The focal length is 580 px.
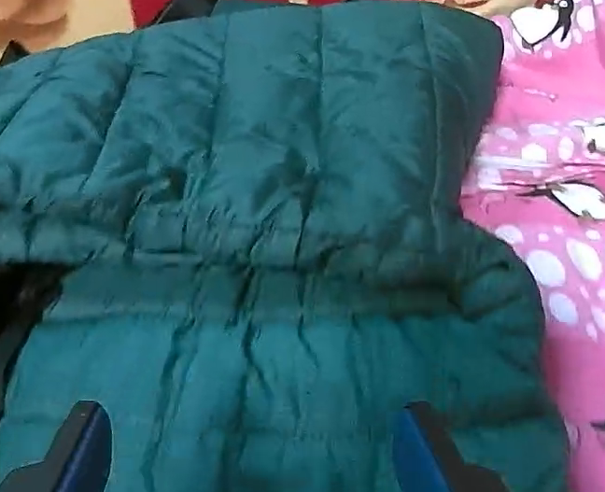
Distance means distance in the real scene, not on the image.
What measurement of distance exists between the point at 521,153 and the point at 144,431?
0.22 metres

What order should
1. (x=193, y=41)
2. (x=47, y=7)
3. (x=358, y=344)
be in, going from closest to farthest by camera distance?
1. (x=358, y=344)
2. (x=193, y=41)
3. (x=47, y=7)

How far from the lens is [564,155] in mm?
278

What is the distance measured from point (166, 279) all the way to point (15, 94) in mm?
130

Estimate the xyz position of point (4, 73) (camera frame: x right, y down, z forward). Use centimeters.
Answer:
(-16.7, -10.1, 28.6)

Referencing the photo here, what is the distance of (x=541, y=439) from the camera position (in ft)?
0.54

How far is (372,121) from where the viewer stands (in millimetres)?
233

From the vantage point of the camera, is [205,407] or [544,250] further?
[544,250]

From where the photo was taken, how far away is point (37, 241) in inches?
8.99

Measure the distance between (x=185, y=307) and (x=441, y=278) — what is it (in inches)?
3.86

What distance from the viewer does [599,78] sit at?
1.065 feet

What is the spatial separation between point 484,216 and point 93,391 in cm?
19.4

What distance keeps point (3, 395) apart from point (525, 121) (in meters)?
0.29

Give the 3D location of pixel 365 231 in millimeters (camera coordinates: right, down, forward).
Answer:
(23, -5, 206)

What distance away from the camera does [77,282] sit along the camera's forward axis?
9.22 inches

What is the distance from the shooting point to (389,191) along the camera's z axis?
0.21 m

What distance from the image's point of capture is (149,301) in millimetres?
225

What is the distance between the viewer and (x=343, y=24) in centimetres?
27.9

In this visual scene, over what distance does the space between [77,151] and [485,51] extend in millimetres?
207

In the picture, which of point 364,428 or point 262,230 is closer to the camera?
point 364,428

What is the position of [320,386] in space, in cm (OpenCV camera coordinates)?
(0.6, 4.7, 18.9)

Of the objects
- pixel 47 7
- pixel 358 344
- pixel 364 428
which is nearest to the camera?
pixel 364 428

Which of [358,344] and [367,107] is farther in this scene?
[367,107]
